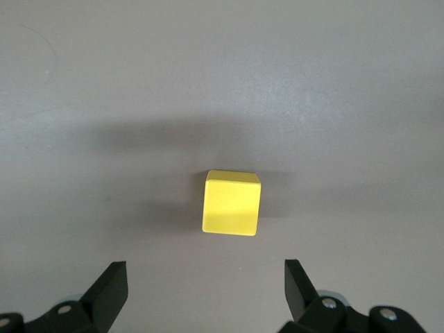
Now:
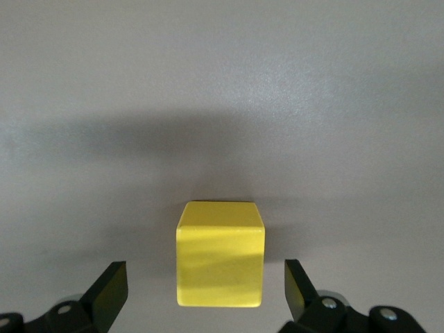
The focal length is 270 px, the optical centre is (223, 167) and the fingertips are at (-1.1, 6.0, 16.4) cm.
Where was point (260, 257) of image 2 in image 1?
[257, 202]
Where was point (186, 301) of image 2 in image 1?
[208, 229]
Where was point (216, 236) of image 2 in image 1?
[230, 187]
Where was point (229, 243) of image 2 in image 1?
[238, 192]
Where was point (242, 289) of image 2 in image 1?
[244, 222]
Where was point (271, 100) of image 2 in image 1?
[271, 104]
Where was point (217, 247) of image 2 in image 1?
[230, 194]
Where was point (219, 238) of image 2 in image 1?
[232, 188]
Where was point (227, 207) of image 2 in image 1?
[237, 173]
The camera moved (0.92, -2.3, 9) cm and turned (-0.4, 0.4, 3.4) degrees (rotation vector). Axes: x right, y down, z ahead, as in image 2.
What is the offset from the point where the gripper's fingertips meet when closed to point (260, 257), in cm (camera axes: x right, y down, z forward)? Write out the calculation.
In image 1: (257, 202)
Lens distortion: small
With the camera's turn undone = (257, 202) rotated by (0.4, -0.4, -3.4) degrees = (257, 198)
Shift in y = 198 - 257 = -59 px
Pixels from centre = 198 - 167 = 31 px
Depth = (focal length · move down - pixels from centre · move ahead) / shift = (270 · (-2.3) - 31 · 9) / (-59) = (-621 - 279) / (-59) = -900 / (-59) = 15.3 cm
Right of the camera = (x - centre x) · depth / focal length = (260 - 223) · 15.3 / 270 = 2.1 cm
Down from the camera = (y - centre y) · depth / focal length = (257 - 167) · 15.3 / 270 = 5.1 cm
From the fingertips = (right, down, depth) - fingertips = (2.1, 5.1, 15.3) - (-1.1, 6.0, 16.4) = (3.2, -0.9, -1.1) cm
Between the fingers? maybe
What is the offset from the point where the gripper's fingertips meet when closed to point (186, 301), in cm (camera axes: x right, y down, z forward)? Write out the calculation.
In image 1: (208, 229)
Lens distortion: small
With the camera's turn undone = (208, 229) rotated by (0.4, -0.4, -3.4) degrees = (210, 228)
Shift in y = 228 - 301 = -73 px
Pixels from centre = 228 - 167 = 61 px
Depth = (focal length · move down - pixels from centre · move ahead) / shift = (270 · (-2.3) - 61 · 9) / (-73) = (-621 - 549) / (-73) = -1170 / (-73) = 16.0 cm
Right of the camera = (x - centre x) · depth / focal length = (186 - 223) · 16.0 / 270 = -2.2 cm
Down from the camera = (y - centre y) · depth / focal length = (301 - 167) · 16.0 / 270 = 7.9 cm
From the fingertips = (right, down, depth) - fingertips = (-2.2, 7.9, 16.0) - (-1.1, 6.0, 16.4) = (-1.1, 1.9, -0.4) cm
Between the fingers? no
